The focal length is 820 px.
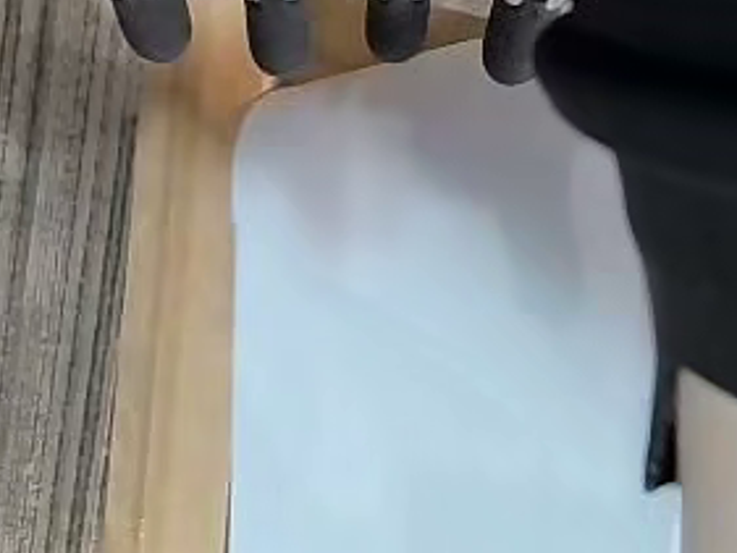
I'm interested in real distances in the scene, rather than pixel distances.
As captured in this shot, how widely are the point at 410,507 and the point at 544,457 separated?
0.209 feet

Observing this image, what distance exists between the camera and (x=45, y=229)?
0.51 m

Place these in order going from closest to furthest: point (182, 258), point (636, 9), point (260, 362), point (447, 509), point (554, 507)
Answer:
point (636, 9) < point (554, 507) < point (447, 509) < point (260, 362) < point (182, 258)

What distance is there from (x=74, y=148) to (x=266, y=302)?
240mm

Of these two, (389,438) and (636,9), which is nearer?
(636,9)

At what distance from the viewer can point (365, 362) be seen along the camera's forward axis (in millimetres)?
272

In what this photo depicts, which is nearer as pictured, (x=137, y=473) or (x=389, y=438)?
(x=389, y=438)

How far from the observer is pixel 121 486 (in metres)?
0.52

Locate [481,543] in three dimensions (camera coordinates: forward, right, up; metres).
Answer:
(0.222, 0.029, -0.070)

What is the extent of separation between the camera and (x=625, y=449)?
17.9 cm

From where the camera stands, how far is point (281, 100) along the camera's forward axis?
0.34m

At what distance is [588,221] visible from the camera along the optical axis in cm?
19.2

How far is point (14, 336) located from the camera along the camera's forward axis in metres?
0.51

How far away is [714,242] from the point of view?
63 mm

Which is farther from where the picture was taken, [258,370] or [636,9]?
[258,370]

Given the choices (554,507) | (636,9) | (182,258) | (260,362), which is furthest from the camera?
(182,258)

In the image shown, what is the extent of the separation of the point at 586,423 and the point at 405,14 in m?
0.10

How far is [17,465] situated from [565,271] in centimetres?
44.0

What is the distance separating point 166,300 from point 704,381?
419 mm

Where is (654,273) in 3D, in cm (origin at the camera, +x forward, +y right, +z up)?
(7.0, 2.4, 0.0)

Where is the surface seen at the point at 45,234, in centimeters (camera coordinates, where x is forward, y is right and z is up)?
(50.6, -20.4, 2.7)

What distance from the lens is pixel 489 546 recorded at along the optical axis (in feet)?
0.72

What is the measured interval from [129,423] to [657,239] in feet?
1.59
